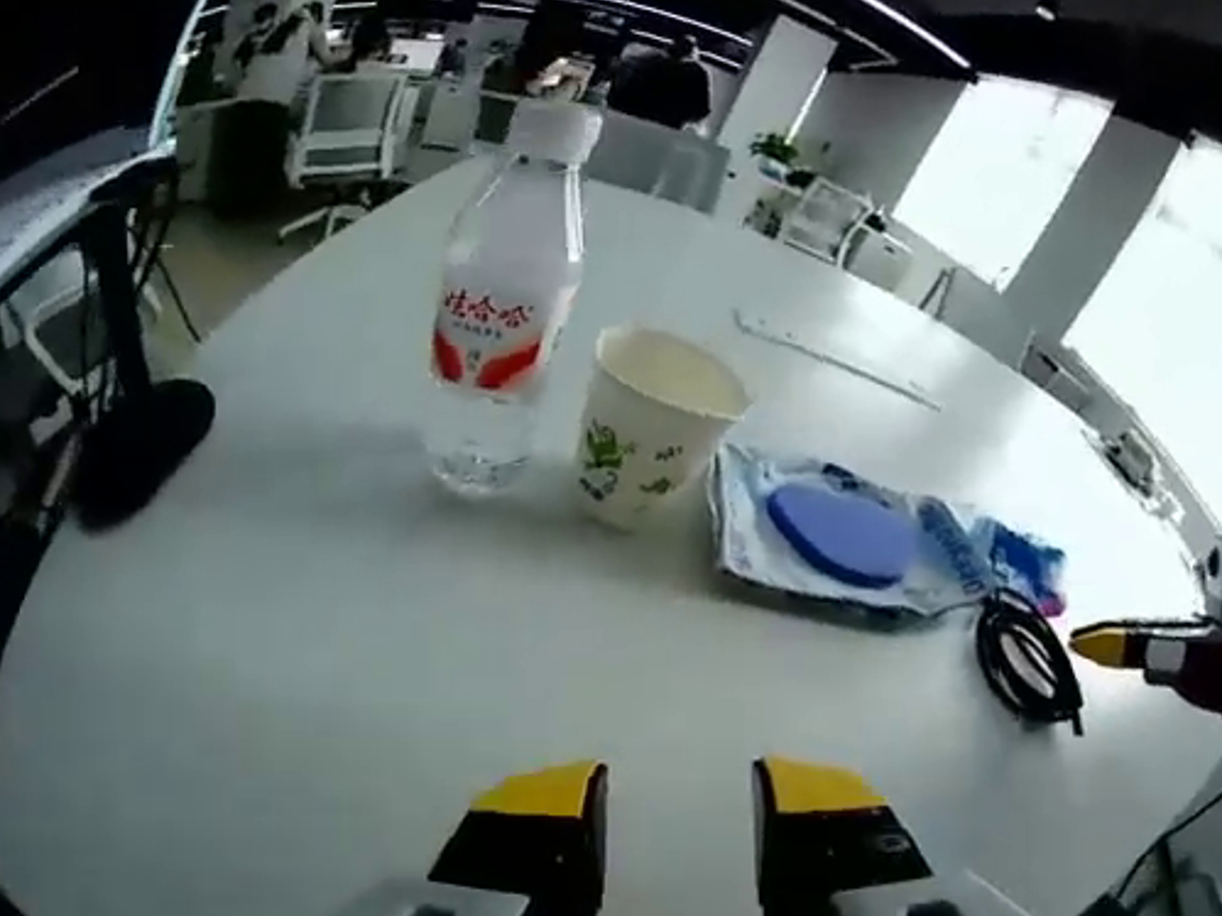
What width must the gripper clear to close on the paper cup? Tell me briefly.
Around 2.4 in across.

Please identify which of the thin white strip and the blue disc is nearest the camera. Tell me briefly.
Should be the blue disc.

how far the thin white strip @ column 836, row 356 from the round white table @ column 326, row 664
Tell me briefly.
Around 22.3 in.

